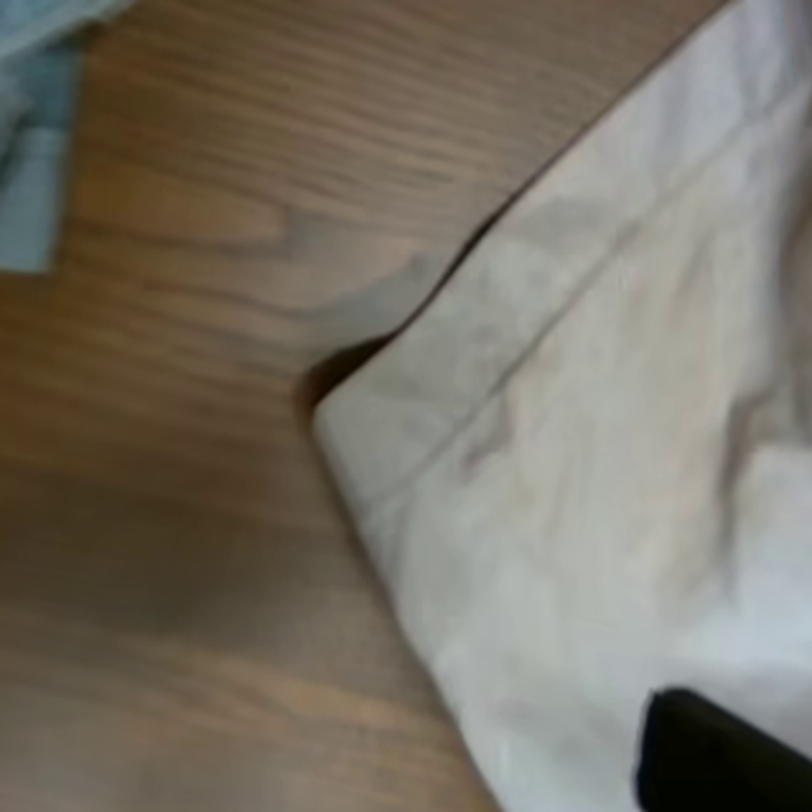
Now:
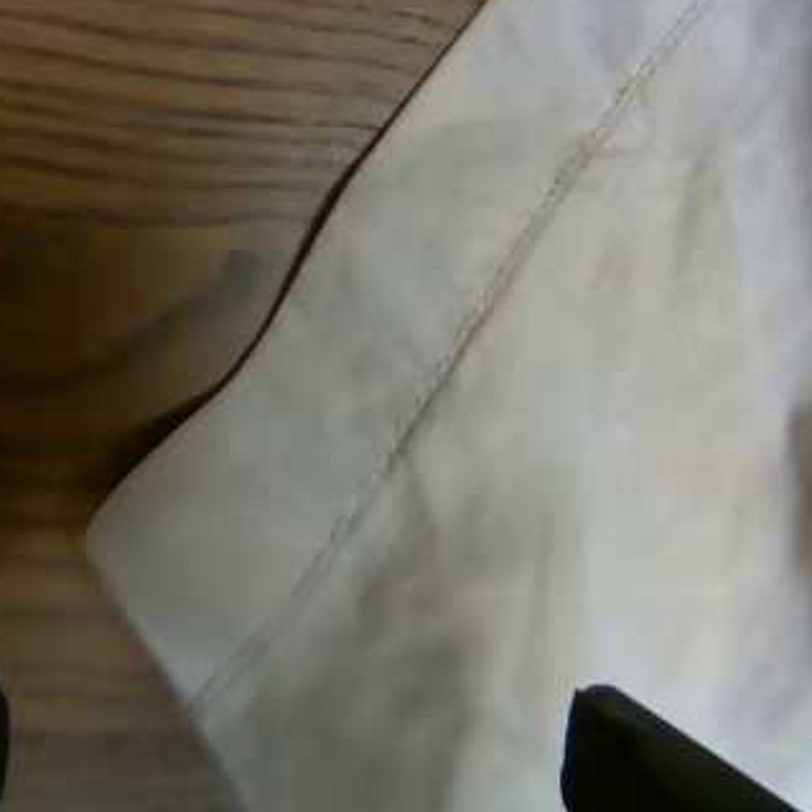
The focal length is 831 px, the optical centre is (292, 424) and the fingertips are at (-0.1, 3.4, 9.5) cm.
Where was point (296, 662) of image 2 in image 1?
[425, 493]
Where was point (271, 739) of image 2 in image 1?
[405, 531]
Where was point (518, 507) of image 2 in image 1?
[560, 431]
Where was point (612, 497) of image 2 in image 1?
[613, 437]
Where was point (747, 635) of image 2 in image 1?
[680, 535]
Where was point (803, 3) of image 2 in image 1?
[779, 160]
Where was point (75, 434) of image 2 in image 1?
[310, 345]
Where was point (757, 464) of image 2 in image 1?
[704, 430]
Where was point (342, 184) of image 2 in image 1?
[487, 226]
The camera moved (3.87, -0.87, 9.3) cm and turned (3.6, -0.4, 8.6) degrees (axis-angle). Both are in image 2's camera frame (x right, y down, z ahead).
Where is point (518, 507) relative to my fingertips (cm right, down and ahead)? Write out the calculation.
Match in image 1: (560, 431)
Lens distortion: small
Corrected for the turn = (560, 431) rotated by (-3.6, 0.4, -8.6) degrees = (569, 442)
Shift in y = 442 - 507 = -65 px
Pixels from centre = 442 - 424 = 18 px
Depth = (focal length × move down - pixels from centre × move ahead) / shift = (831 × (-0.87) - 18 × 9.3) / (-65) = (-722.97 - 167.4) / (-65) = -890.37 / (-65) = 13.7 cm
Right of the camera = (x - centre x) × depth / focal length = (518 - 292) × 13.7 / 831 = 3.7 cm
Down from the camera = (y - centre y) × depth / focal length = (507 - 424) × 13.7 / 831 = 1.4 cm
Offset = (right, down, depth) - fingertips = (3.7, 1.4, 13.7) - (-0.1, 3.4, 9.5) = (3.8, -2.0, 4.2) cm
Between the fingers? no
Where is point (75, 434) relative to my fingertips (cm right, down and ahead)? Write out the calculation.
Match in image 1: (310, 345)
Lens distortion: small
Corrected for the turn = (310, 345) rotated by (-3.6, 0.4, -8.6) degrees = (308, 395)
Shift in x = 308 - 75 = 233 px
Pixels from centre = 308 - 292 = 16 px
Depth = (focal length × move right - pixels from centre × move ahead) / shift = (831 × 3.87 - 16 × 9.3) / 233 = (3215.97 - 148.8) / 233 = 3067.17 / 233 = 13.2 cm
Right of the camera = (x - centre x) × depth / focal length = (75 - 292) × 13.2 / 831 = -3.4 cm
Down from the camera = (y - centre y) × depth / focal length = (434 - 424) × 13.2 / 831 = 0.2 cm
Offset = (right, down, depth) - fingertips = (-3.4, 0.2, 13.2) - (-0.1, 3.4, 9.5) = (-3.3, -3.2, 3.7) cm
Between the fingers? no
